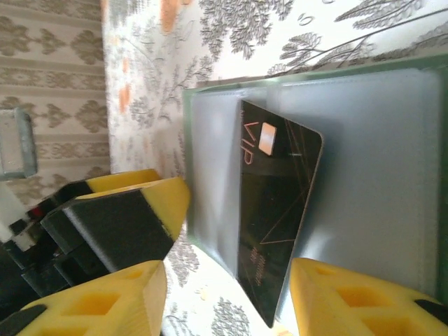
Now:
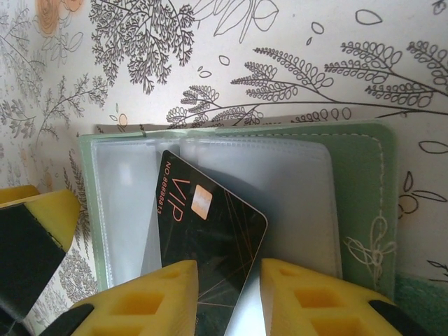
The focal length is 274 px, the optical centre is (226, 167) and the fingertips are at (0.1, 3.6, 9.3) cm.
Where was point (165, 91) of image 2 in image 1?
[264, 51]
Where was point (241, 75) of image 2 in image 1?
[347, 8]
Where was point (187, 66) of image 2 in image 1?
[288, 19]
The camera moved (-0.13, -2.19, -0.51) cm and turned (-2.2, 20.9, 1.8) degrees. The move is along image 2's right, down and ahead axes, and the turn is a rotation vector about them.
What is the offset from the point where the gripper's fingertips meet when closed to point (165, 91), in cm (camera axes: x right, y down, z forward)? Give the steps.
Match in image 1: (264, 51)
Lens distortion: small
With the camera's turn undone = (264, 51) rotated by (2.2, -20.9, -1.8) degrees = (158, 36)
Parallax in y = 36 − 91 = -55 px
Pixels from centre = 36 − 167 = -131 px
Depth = (focal length × move down − pixels from centre × move ahead) ÷ parallax = (274 × (-2.19) − (-131) × (-0.51)) ÷ (-55) = (-600.06 − 66.81) ÷ (-55) = -666.87 ÷ (-55) = 12.1 cm
Right of the camera = (x − centre x) × depth ÷ focal length = (165 − 226) × 12.1 ÷ 274 = -2.7 cm
Down from the camera = (y − centre y) × depth ÷ focal length = (91 − 167) × 12.1 ÷ 274 = -3.4 cm
From the fingertips = (right, down, depth) − fingertips = (-2.7, -3.4, 12.1) − (0.1, 3.6, 9.3) = (-2.8, -7.0, 2.8) cm
If I closed now, would that point be between the fingertips? no
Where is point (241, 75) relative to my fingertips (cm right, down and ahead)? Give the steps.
Match in image 1: (347, 8)
Lens distortion: small
With the camera's turn undone = (347, 8) rotated by (2.2, -20.9, -1.8) degrees = (237, 6)
Parallax in y = 6 − 75 = -69 px
Pixels from centre = 6 − 167 = -161 px
Depth = (focal length × move down − pixels from centre × move ahead) ÷ parallax = (274 × (-2.19) − (-161) × (-0.51)) ÷ (-69) = (-600.06 − 82.11) ÷ (-69) = -682.17 ÷ (-69) = 9.9 cm
Right of the camera = (x − centre x) × depth ÷ focal length = (241 − 226) × 9.9 ÷ 274 = 0.5 cm
Down from the camera = (y − centre y) × depth ÷ focal length = (75 − 167) × 9.9 ÷ 274 = -3.3 cm
From the fingertips = (right, down, depth) − fingertips = (0.5, -3.3, 9.9) − (0.1, 3.6, 9.3) = (0.4, -6.9, 0.6) cm
If I closed now, would that point be between the fingertips? no
